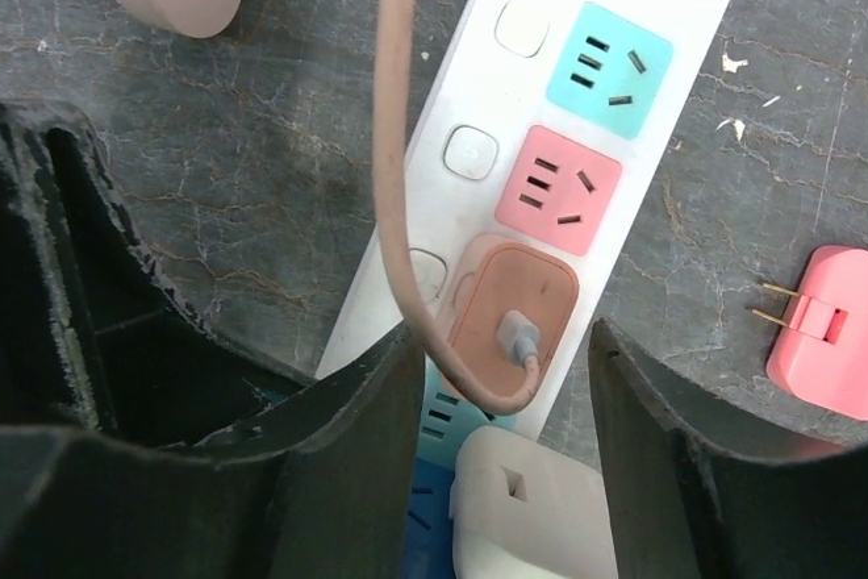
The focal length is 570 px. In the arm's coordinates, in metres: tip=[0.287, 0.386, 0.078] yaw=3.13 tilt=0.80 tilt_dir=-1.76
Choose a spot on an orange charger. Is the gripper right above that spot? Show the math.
Orange charger: at (854, 323)
Going straight down, the gripper lands at: (477, 291)
Offset right in the picture ≈ 0.150 m
Offset up in the picture ≈ -0.014 m
Picture right, in the arm's axes = (cos(yaw), sin(yaw)) = (cos(3.13), sin(3.13)) = (-1.000, 0.012)
Picture up, in the arm's axes = (-sin(yaw), cos(yaw)) = (-0.012, -1.000)
Move = offset right × picture right + offset up × picture up = 0.150 × (-1.000, 0.012) + (-0.014) × (-0.012, -1.000) = (-0.150, 0.016) m
New position = tip + move = (0.287, 0.386) + (-0.150, 0.016) = (0.137, 0.402) m
Distance to move = √((-0.150)² + 0.016²) = 0.151 m
Lined up (within 0.02 m)? 0.151 ≥ 0.02, so no
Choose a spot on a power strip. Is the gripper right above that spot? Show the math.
Power strip: at (591, 20)
Going straight down, the gripper lands at: (477, 291)
Offset right in the picture ≈ 0.033 m
Offset up in the picture ≈ 0.090 m
Picture right, in the arm's axes = (cos(yaw), sin(yaw)) = (cos(3.13), sin(3.13)) = (-1.000, 0.012)
Picture up, in the arm's axes = (-sin(yaw), cos(yaw)) = (-0.012, -1.000)
Move = offset right × picture right + offset up × picture up = 0.033 × (-1.000, 0.012) + 0.090 × (-0.012, -1.000) = (-0.034, -0.090) m
New position = tip + move = (0.287, 0.386) + (-0.034, -0.090) = (0.253, 0.296) m
Distance to move = √((-0.034)² + (-0.090)²) = 0.096 m
Lined up (within 0.02 m)? 0.096 ≥ 0.02, so no
